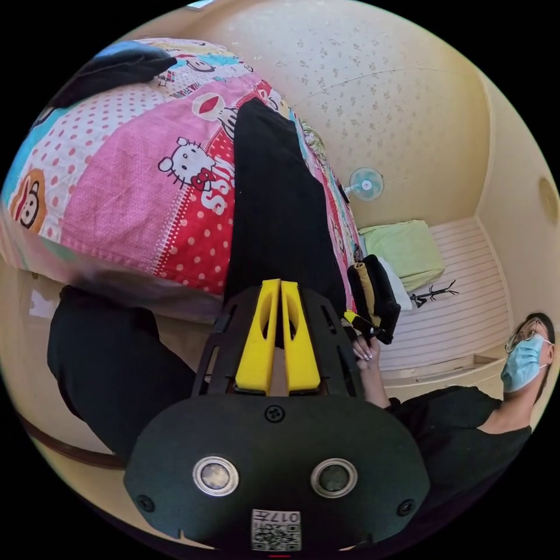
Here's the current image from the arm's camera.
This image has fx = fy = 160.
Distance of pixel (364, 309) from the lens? 34.1 inches
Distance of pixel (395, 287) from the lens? 42.7 inches
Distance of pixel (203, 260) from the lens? 8.8 inches
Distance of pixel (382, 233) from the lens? 105.4 inches
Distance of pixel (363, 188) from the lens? 67.2 inches
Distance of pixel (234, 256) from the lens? 10.1 inches
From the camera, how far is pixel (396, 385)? 67.0 inches
